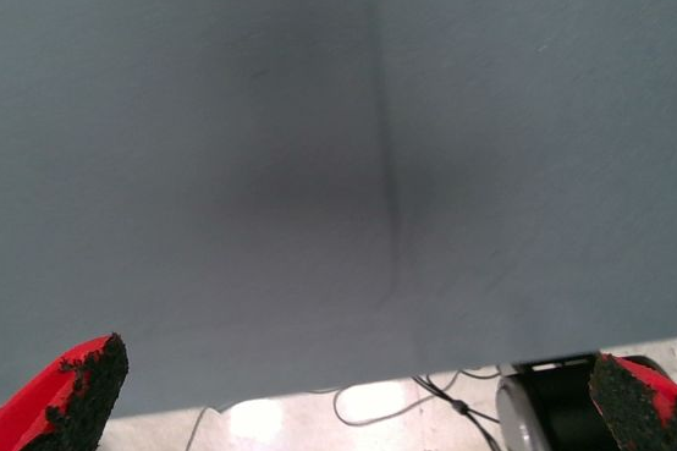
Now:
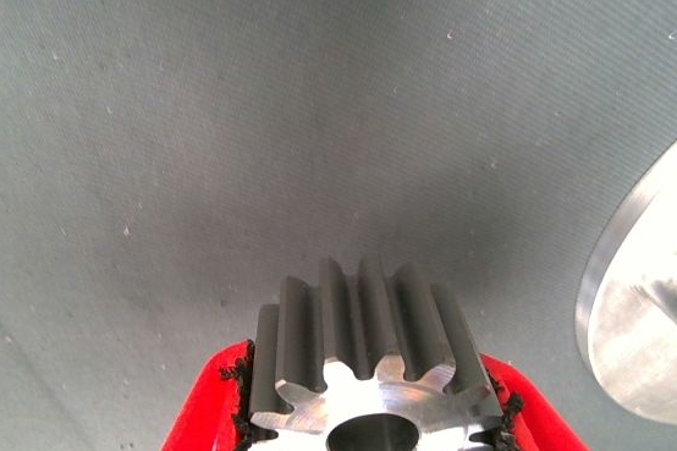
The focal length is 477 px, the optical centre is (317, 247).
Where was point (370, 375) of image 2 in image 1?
out of view
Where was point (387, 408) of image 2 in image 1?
out of view
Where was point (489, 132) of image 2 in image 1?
out of view
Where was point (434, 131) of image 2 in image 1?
out of view
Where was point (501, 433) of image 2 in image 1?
on the gripper
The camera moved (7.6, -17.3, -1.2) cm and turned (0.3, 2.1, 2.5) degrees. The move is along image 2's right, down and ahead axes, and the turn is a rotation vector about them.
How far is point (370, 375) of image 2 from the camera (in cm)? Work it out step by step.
In image 1: out of view, so can't triangulate
Depth ~ 7.2 cm
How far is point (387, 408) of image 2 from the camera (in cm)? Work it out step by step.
In image 1: out of view, so can't triangulate
Depth ~ 7.5 cm
